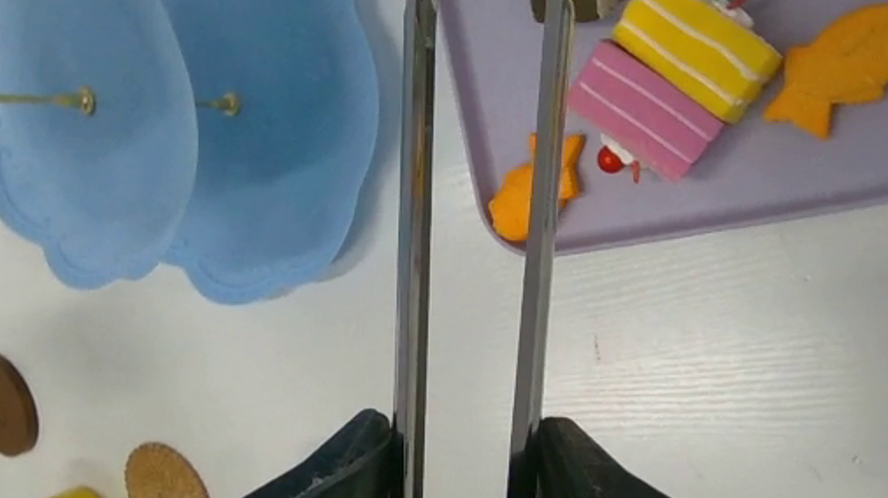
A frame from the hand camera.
If the gripper is at the image centre, which way, right or left, must it move in the image to reach the orange fish-shaped pastry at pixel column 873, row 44?
=> right
Suppose the photo fades out column by column, beginning on the left. Is the orange fish-shaped pastry gone before the middle of the picture?
=> no
